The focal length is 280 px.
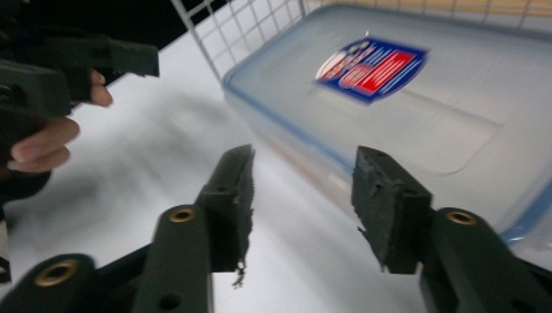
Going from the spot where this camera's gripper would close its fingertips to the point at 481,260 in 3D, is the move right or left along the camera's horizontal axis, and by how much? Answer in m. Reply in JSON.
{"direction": "right", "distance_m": 0.032}

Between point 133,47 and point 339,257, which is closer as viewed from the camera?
point 339,257

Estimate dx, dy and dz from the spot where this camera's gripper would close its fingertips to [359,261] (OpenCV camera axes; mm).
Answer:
(44, 59, 64)

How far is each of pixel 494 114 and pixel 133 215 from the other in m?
0.303

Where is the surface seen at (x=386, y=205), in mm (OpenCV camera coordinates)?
(31, 14, 78)

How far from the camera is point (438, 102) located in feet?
0.710

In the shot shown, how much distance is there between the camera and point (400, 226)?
0.241 feet

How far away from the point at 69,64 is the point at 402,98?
0.852ft

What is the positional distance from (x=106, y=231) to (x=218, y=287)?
13.5 centimetres

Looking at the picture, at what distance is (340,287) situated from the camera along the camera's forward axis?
17.0cm

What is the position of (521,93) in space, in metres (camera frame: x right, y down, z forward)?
(0.174, -0.045, 0.199)

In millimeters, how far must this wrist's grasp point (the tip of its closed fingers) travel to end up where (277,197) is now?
118

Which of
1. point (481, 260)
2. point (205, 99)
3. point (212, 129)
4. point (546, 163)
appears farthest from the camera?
point (205, 99)

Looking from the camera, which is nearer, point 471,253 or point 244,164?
point 471,253

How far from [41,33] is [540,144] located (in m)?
0.350

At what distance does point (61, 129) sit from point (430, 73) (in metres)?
0.311

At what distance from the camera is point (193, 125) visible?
1.064 feet

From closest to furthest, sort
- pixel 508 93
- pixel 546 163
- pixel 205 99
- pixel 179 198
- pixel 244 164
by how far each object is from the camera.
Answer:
1. pixel 244 164
2. pixel 546 163
3. pixel 508 93
4. pixel 179 198
5. pixel 205 99

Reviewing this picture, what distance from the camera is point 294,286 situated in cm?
17.9

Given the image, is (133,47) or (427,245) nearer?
(427,245)

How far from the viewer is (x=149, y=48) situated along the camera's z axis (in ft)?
0.732

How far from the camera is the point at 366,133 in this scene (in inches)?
8.71

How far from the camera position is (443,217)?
0.069 m

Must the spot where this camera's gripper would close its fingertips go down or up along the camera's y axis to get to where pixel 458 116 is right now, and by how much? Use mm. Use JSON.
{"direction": "up", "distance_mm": 35}

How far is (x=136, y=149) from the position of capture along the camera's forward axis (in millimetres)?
328

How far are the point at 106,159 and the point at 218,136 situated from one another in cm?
14.6

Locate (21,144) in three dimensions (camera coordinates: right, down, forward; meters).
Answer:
(-0.194, -0.009, 0.215)
